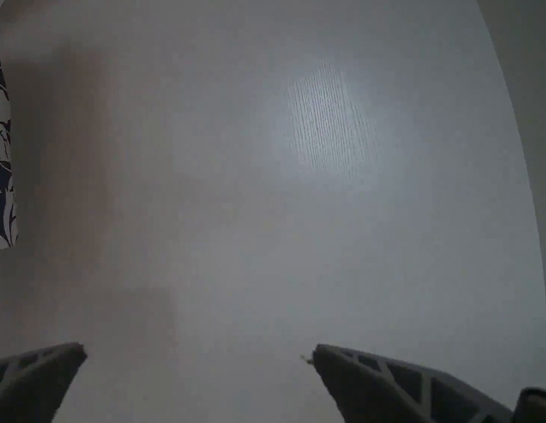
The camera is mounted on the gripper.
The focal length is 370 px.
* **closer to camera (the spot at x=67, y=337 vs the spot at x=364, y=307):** the spot at x=364, y=307
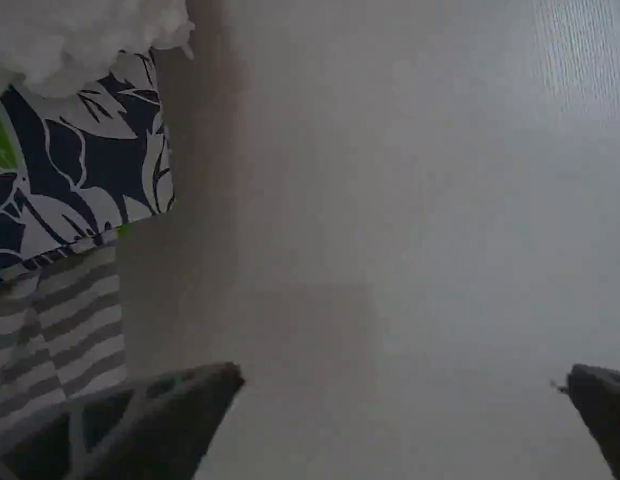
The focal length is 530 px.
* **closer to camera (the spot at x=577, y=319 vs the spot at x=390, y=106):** the spot at x=577, y=319
